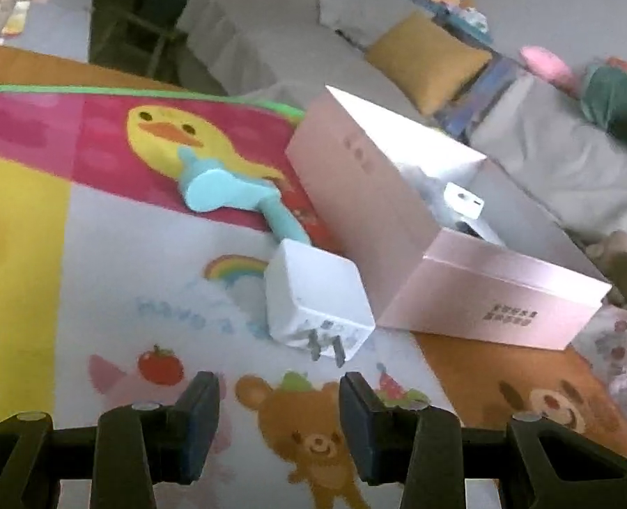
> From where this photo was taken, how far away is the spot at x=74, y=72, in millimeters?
about 379 mm
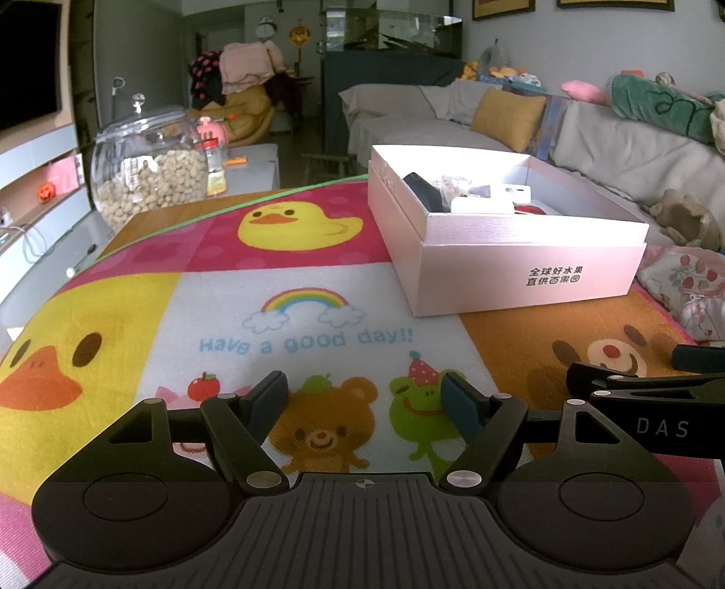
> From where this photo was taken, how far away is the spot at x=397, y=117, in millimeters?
about 1677 mm
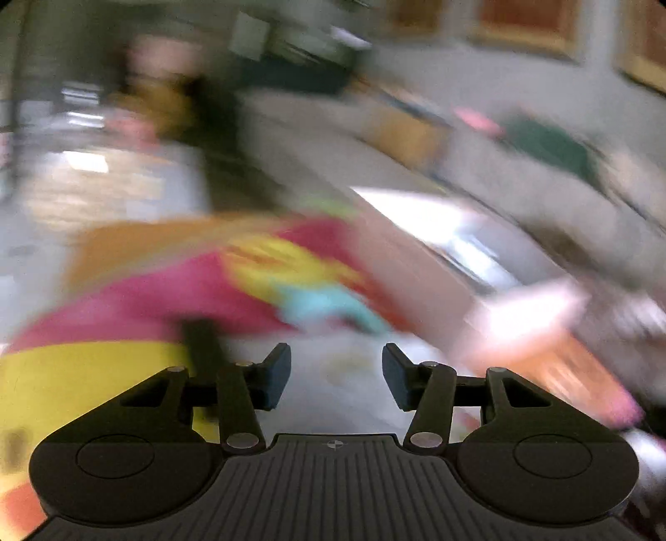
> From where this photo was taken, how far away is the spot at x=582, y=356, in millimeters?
about 265 mm
